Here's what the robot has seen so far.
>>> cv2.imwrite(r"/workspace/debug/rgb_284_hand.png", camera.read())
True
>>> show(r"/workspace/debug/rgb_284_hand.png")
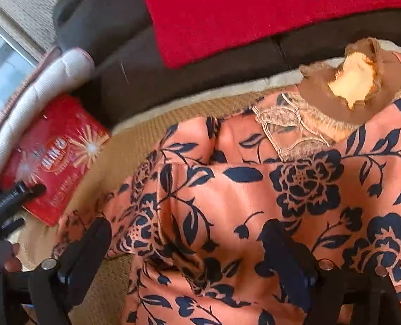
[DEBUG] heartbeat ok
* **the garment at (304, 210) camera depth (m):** 0.171
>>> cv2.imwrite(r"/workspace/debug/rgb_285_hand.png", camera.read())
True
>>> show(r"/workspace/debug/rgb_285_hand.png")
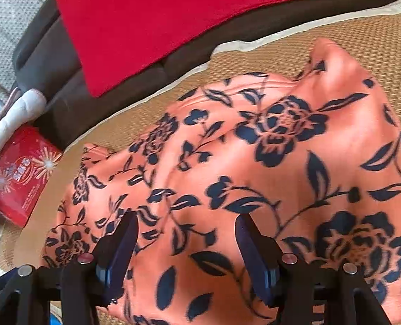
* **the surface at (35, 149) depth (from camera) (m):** 0.633
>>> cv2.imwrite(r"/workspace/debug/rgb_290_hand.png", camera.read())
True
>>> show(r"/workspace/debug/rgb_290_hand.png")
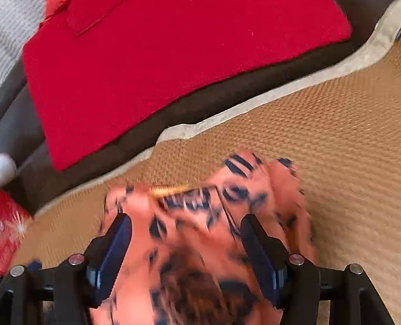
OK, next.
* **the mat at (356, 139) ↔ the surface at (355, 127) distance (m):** 0.024
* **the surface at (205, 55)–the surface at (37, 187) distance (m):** 0.708
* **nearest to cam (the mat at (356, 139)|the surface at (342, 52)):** mat at (356, 139)
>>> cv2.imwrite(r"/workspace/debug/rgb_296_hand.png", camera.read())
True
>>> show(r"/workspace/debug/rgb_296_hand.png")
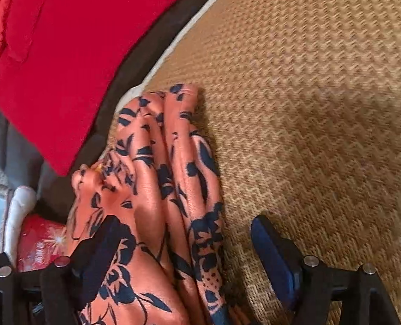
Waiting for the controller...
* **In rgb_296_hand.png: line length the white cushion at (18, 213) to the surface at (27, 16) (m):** 0.695
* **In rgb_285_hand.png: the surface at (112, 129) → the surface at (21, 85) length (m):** 0.771
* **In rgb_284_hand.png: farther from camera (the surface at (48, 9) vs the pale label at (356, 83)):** surface at (48, 9)
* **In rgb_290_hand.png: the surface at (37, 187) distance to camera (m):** 0.625
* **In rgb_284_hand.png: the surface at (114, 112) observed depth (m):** 0.581
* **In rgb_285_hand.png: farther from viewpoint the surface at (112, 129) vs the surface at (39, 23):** surface at (39, 23)
